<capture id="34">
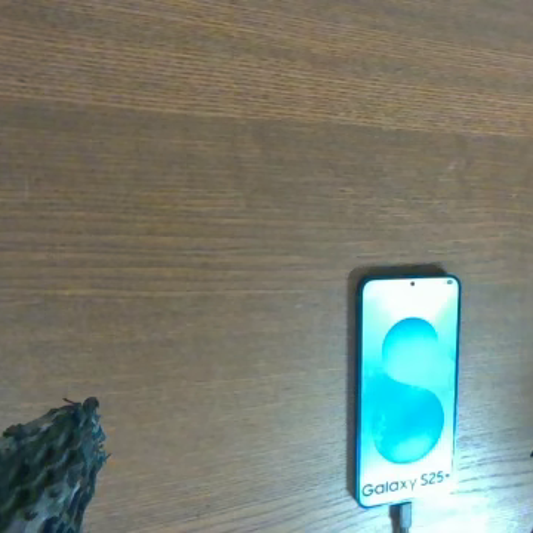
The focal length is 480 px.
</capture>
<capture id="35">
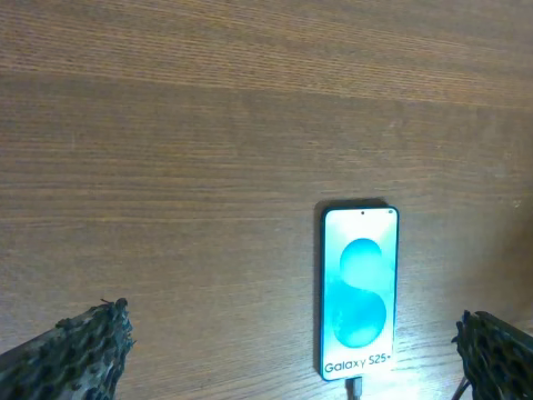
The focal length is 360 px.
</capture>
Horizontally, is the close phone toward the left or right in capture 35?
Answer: Right.
